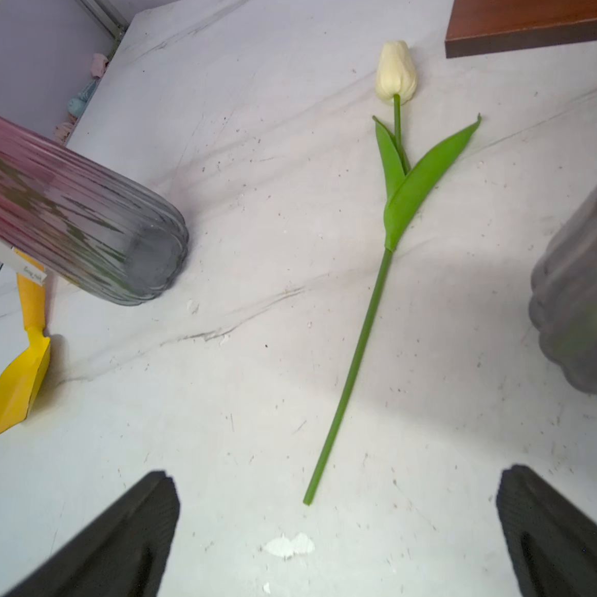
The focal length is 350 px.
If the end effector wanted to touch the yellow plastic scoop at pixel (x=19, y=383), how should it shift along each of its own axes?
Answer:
Left 12.6 inches, then down 5.8 inches, then forward 8.2 inches.
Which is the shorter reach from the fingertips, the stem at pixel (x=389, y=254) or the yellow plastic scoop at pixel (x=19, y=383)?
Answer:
The stem.
